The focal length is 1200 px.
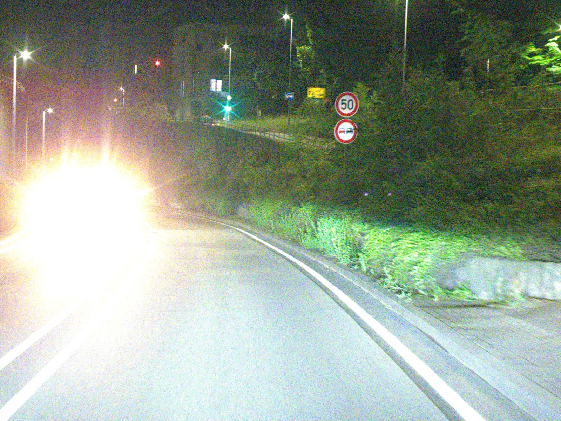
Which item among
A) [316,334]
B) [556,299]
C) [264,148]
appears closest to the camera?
[316,334]

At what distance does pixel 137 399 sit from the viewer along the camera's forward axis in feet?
28.4

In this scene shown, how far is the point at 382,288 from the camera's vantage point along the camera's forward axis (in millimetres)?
16720

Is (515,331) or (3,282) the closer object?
(515,331)

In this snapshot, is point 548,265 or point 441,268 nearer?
point 548,265

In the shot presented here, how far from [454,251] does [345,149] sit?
18.6 m

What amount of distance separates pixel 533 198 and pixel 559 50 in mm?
41494

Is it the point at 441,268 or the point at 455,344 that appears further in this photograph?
the point at 441,268

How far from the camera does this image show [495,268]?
1429 cm

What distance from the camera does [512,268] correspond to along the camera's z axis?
14004 millimetres

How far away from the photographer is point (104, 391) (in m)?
8.94

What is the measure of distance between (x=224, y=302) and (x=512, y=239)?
388cm

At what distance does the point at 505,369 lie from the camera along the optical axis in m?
9.25

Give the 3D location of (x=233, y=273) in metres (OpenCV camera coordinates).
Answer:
(-0.83, 1.09, 21.11)

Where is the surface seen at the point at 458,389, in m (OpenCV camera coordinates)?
(1.35, 1.35, 9.15)

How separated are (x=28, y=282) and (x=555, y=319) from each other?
9.90m

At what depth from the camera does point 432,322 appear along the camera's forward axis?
12329mm

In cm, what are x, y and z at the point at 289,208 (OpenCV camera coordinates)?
(30, -5, 3912)

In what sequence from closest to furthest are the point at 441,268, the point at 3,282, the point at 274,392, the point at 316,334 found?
the point at 274,392
the point at 316,334
the point at 441,268
the point at 3,282

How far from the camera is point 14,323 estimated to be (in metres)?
13.3

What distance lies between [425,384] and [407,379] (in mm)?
294

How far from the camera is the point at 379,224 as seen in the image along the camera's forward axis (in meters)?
20.7

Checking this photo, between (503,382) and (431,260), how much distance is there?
7.07 metres
